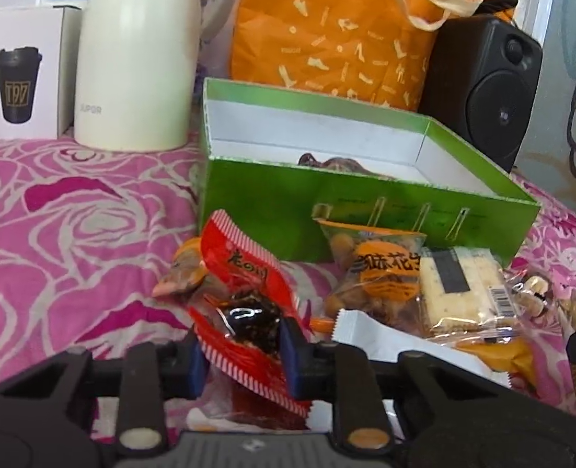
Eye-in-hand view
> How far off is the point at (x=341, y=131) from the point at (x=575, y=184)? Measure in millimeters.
736 millimeters.
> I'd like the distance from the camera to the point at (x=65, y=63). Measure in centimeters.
32.9 centimeters.
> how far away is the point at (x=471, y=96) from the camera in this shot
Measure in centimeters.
41.2 centimeters.
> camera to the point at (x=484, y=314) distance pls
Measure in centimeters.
19.9 centimeters.
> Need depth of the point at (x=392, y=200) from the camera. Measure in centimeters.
24.6 centimeters.
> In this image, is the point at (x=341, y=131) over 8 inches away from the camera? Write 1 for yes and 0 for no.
1
